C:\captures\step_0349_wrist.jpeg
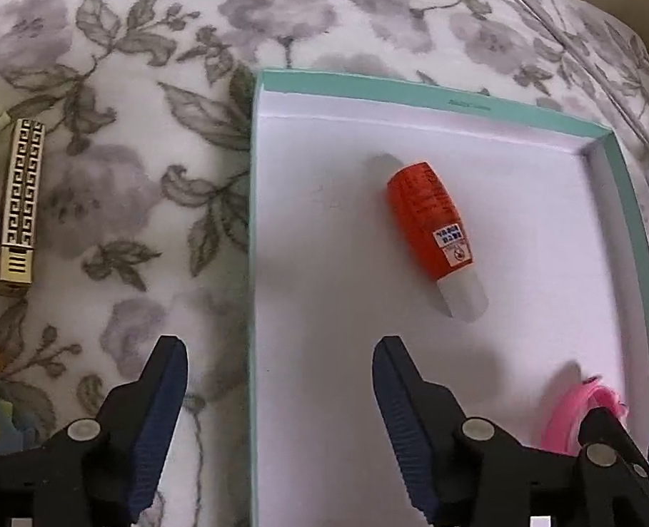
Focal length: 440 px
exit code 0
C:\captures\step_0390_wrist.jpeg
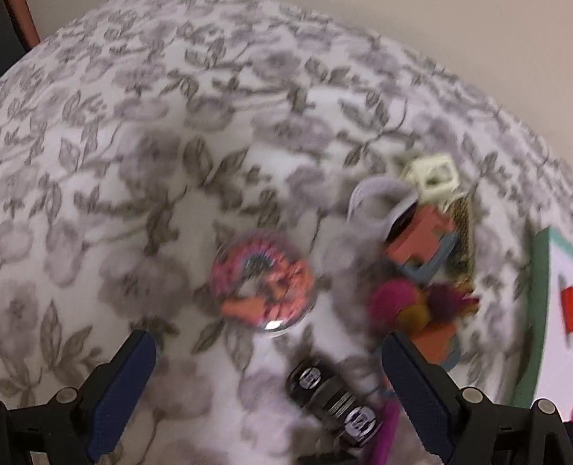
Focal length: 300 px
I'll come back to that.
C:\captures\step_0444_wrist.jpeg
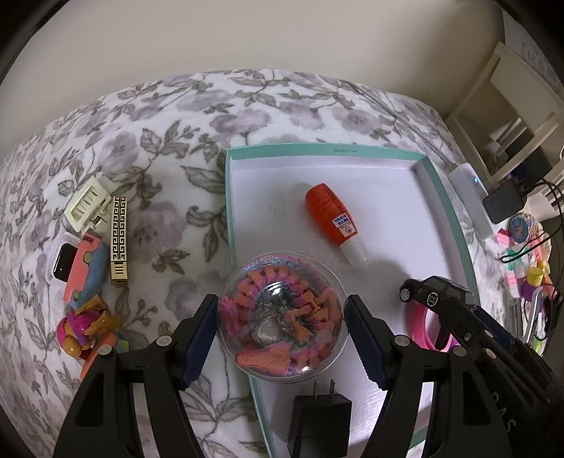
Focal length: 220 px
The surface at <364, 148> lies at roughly 195 mm from the camera.
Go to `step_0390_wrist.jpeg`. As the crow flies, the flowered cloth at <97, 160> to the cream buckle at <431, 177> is 310 mm.
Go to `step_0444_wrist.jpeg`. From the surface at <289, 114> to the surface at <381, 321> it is 248 mm.
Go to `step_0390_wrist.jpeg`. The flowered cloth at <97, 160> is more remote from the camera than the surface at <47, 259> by 45 mm.
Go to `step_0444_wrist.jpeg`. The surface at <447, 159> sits 259 mm from the camera.
